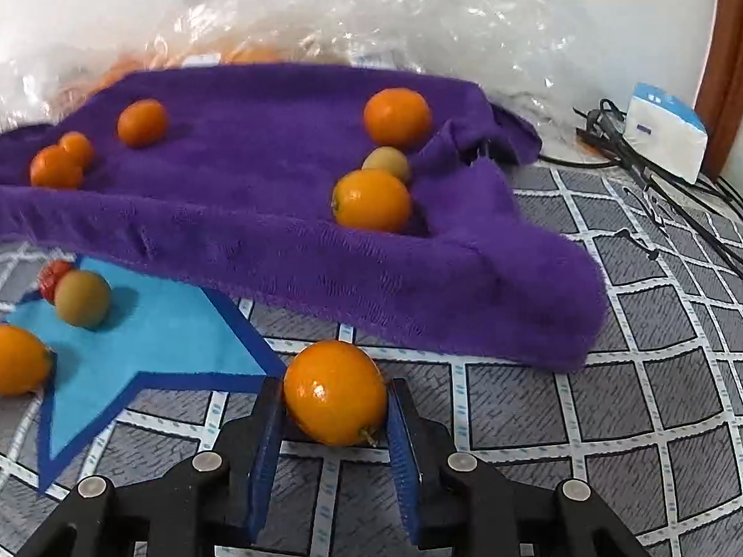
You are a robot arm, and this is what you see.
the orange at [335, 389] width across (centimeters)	3.0
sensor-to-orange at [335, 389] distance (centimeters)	10.3
